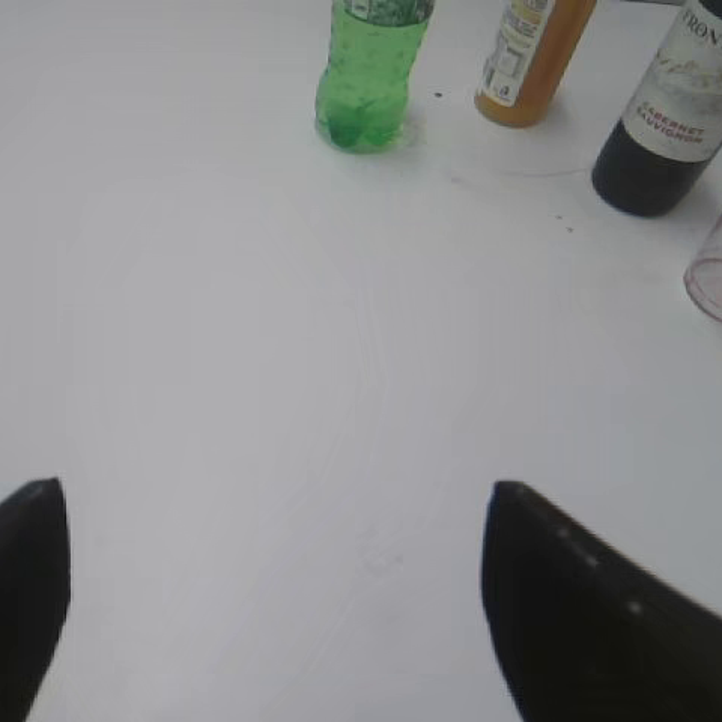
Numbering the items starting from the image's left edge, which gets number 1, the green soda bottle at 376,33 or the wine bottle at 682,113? The green soda bottle.
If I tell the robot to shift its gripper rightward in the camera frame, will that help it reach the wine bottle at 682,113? Yes.
